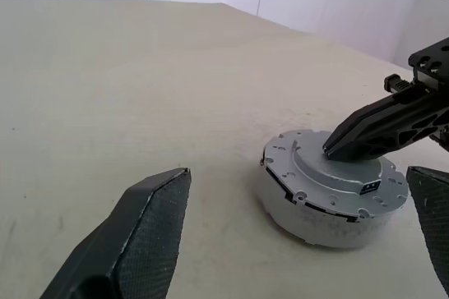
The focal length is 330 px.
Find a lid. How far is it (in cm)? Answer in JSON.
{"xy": [332, 172], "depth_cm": 18.9}
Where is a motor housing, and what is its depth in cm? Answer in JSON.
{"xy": [316, 225], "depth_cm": 18.2}
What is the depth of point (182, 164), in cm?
22.9
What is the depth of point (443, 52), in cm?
17.6
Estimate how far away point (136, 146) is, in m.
0.237
